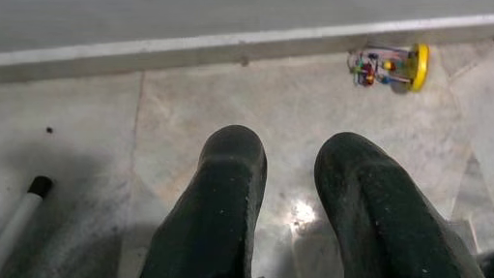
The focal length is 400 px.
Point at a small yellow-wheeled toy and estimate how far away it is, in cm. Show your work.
Pixel: (388, 66)
Edges: (348, 67), (427, 67)
Span in the image = 427 - 348 = 79 px
Actual span ≈ 13.7 cm
Depth = focal length * actual span / span in the image = 400 * 13.7 / 79 = 69.4 cm
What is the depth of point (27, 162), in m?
0.63
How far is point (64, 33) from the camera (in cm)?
53.3
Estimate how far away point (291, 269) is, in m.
0.65
